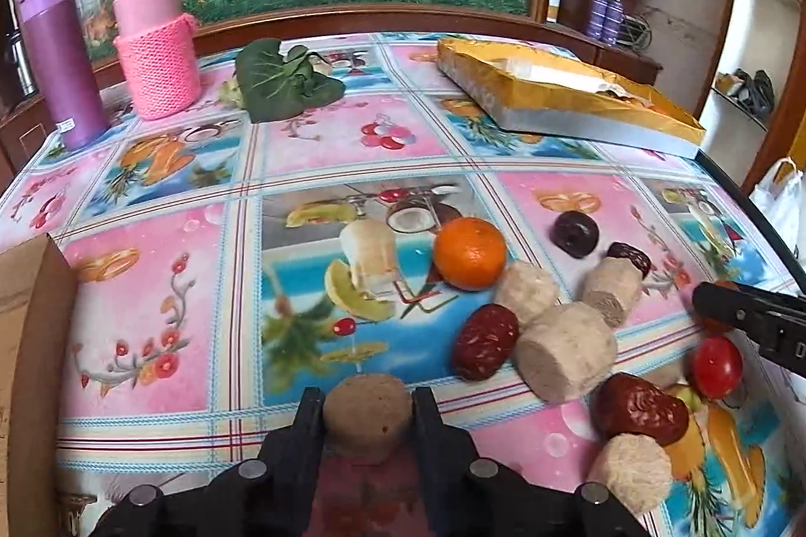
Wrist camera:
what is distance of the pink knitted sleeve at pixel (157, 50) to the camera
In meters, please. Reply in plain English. The z-distance from the camera to the pink knitted sleeve at pixel (157, 50) is 0.249 m.
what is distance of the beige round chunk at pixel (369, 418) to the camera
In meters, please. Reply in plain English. The z-distance from the camera to the beige round chunk at pixel (369, 418) is 0.106 m.
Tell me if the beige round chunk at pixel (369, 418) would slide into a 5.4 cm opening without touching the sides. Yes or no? yes
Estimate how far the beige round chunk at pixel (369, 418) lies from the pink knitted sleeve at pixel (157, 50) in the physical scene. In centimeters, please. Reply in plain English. The segment joining the pink knitted sleeve at pixel (157, 50) and the beige round chunk at pixel (369, 418) has a length of 37.0 cm.
